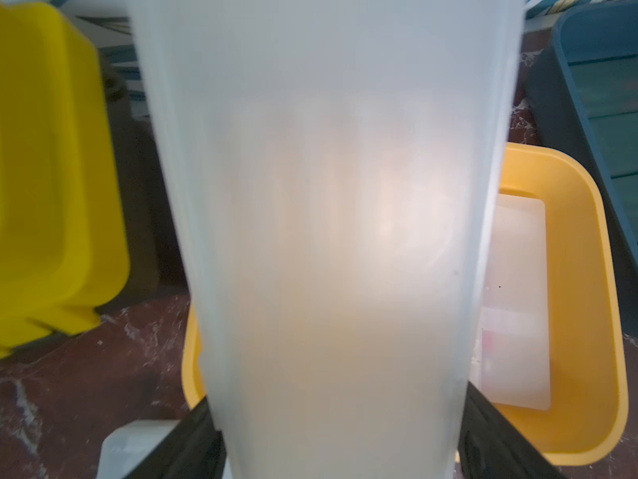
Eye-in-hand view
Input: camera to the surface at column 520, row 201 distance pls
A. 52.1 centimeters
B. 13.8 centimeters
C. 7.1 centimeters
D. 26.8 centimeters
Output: D.
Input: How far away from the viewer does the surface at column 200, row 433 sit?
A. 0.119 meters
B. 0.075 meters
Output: B.
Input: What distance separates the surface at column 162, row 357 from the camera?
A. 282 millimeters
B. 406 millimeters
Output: A.
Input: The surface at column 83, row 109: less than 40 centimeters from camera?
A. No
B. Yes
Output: B.
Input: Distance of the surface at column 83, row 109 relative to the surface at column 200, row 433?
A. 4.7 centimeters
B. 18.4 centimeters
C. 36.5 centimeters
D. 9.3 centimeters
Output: B.
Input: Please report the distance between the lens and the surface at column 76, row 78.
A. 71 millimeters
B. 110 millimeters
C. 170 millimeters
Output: C.
